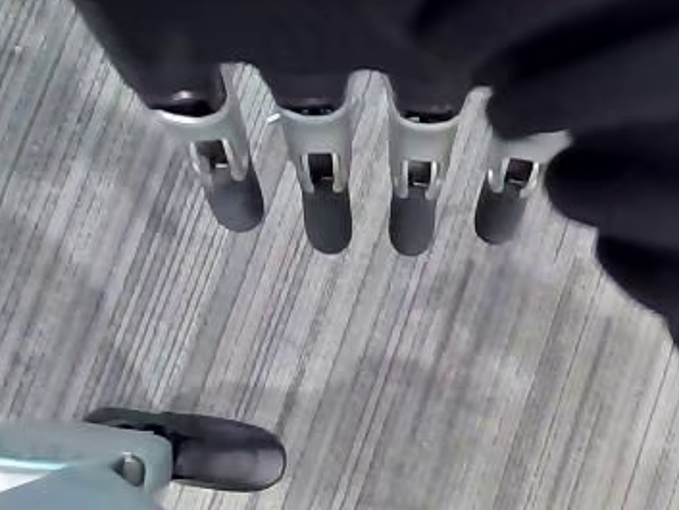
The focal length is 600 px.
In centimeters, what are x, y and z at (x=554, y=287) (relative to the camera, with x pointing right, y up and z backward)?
(22.6, -3.3, -61.7)

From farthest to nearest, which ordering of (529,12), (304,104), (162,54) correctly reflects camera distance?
(304,104) > (162,54) > (529,12)

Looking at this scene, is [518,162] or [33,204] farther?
[33,204]

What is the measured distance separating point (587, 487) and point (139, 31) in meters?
0.647

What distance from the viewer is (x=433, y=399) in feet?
1.935

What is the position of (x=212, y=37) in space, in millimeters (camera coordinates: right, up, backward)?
(-16, 28, -88)

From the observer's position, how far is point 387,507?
57.6 centimetres

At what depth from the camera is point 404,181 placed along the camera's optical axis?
18.2 cm

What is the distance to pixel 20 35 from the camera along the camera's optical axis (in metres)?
0.611

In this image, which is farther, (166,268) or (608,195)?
(166,268)

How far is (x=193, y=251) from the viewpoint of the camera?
23.34 inches

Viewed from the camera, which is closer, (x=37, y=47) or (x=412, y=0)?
(x=412, y=0)

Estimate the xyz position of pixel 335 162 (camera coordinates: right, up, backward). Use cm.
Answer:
(0.0, 2.4, -17.0)

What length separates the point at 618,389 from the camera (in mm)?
615

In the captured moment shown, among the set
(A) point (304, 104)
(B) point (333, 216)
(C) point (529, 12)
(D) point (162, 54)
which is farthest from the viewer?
(B) point (333, 216)

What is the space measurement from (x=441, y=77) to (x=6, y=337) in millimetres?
596

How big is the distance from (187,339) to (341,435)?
0.173 m

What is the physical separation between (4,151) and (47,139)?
37 millimetres

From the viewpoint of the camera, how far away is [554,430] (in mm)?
599

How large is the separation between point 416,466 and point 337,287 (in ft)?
0.647

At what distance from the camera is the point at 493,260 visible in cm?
61.2

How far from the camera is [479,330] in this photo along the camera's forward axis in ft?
1.974

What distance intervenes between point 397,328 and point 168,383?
0.734 ft
